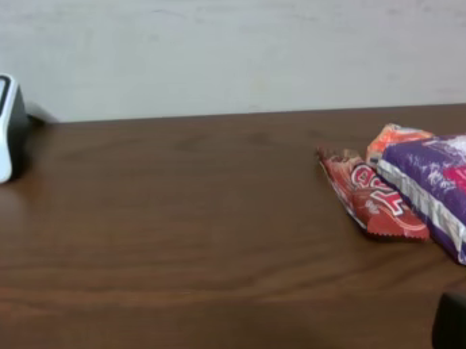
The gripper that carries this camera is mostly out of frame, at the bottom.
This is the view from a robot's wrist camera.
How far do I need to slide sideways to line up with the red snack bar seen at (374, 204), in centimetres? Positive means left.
-14.5
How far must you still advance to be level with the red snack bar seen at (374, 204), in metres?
0.258
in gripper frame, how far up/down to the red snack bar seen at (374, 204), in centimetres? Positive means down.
10.0
